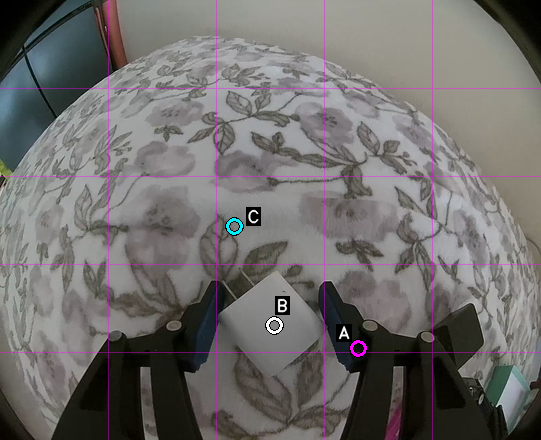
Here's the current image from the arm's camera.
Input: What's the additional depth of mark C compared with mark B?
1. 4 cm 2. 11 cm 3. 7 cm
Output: 1
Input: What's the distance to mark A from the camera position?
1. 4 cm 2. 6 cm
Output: 2
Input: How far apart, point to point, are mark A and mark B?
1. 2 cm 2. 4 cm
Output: 2
